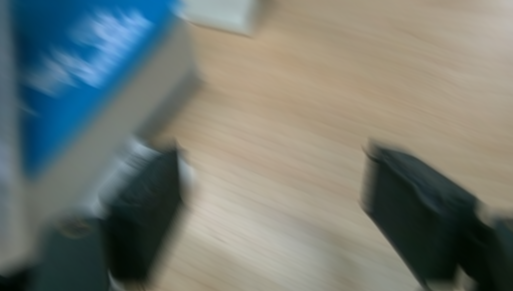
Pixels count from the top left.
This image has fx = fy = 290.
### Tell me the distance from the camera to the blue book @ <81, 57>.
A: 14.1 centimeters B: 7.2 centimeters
A

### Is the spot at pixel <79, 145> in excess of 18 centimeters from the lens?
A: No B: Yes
A

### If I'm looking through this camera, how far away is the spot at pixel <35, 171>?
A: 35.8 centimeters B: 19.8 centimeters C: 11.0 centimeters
C

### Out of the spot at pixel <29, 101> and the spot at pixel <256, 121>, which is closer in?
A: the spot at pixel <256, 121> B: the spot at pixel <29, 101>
B

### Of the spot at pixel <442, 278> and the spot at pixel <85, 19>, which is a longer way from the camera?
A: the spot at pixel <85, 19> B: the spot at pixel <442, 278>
A

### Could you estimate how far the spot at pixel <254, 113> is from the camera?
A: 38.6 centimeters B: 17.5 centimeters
B

